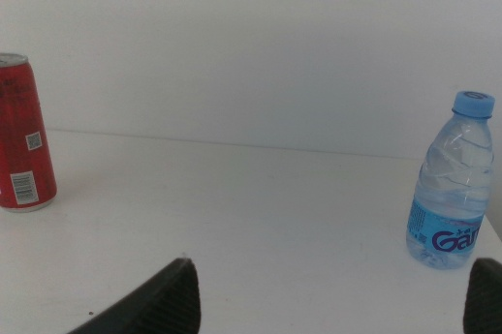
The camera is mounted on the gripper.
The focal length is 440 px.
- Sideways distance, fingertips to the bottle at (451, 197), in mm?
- Right 115 millimeters
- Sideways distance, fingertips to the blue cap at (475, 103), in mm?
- Right 122 millimeters
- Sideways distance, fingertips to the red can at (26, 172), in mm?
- Left 285 millimeters
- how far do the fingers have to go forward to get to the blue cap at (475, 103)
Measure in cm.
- Approx. 24.2 centimeters
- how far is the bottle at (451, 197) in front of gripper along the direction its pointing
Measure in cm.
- Approx. 24.9 centimeters
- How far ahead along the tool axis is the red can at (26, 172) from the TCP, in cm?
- Approx. 30.2 centimeters
